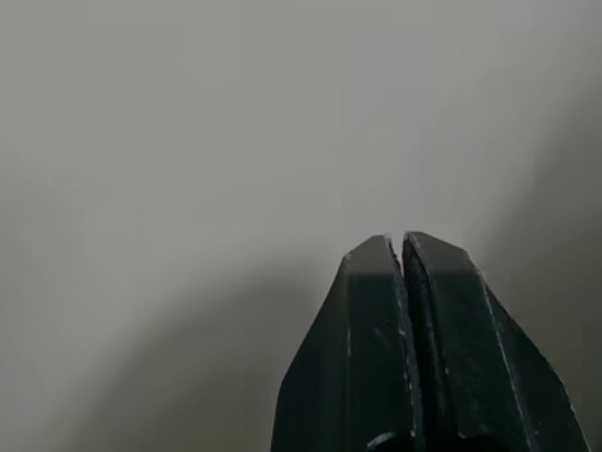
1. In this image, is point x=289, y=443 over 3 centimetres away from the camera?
yes
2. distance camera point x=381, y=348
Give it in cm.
6.6 centimetres
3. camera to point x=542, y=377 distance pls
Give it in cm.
6.4 centimetres
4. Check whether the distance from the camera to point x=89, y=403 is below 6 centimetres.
no
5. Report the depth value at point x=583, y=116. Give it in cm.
13.3 centimetres
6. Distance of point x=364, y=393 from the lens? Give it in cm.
6.2 centimetres
